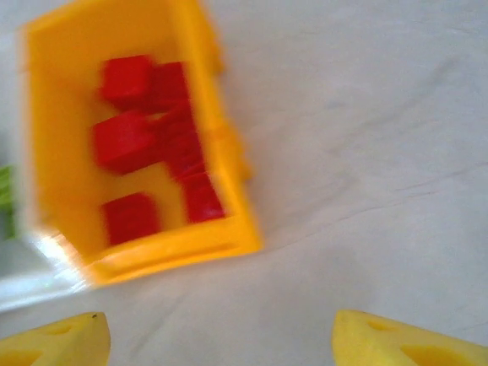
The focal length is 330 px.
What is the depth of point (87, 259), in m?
0.219
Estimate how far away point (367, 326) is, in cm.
7.8
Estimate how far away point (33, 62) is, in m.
0.220
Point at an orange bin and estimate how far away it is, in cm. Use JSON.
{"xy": [70, 41], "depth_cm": 22.8}
